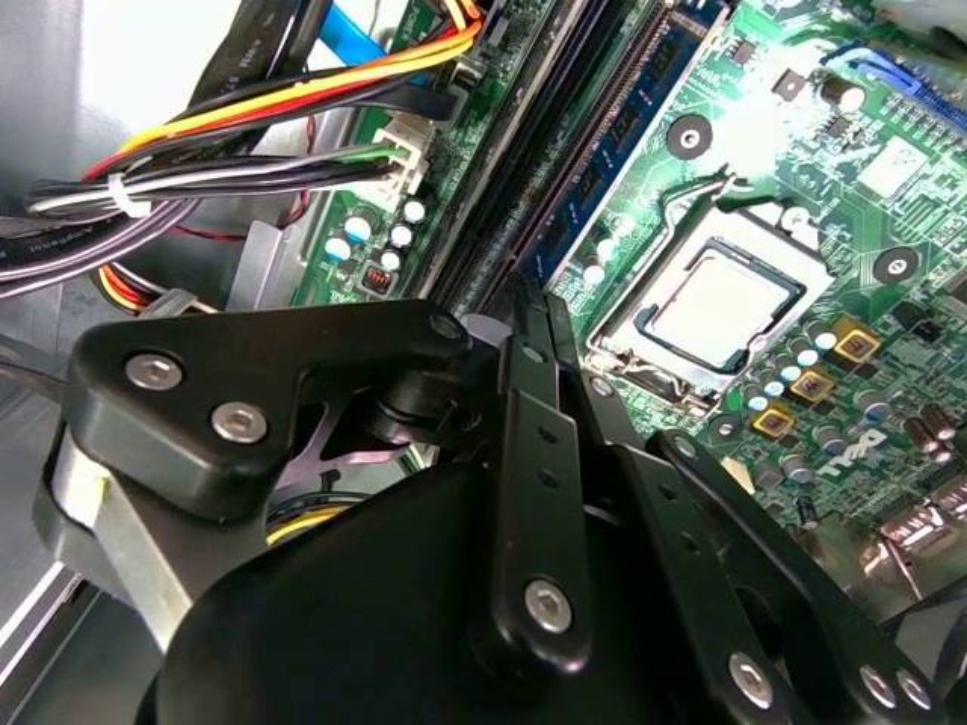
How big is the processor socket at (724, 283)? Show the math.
True size ≈ 6.6 cm
Endpoints: (629, 380), (780, 228)
Size in pixels = √((780 - 629)² + (380 - 228)²) = 214 px
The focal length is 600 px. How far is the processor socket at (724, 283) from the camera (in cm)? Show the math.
Depth = focal length · true size / size in pixels = 600 · 6.6 / 214 = 18.5 cm
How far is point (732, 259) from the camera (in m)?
0.174
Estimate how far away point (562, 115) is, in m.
0.157
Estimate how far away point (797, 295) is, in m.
0.179
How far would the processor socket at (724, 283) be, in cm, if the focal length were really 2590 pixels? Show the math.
Depth = focal length · true size / size in pixels = 2590 · 6.6 / 214 = 79.9 cm
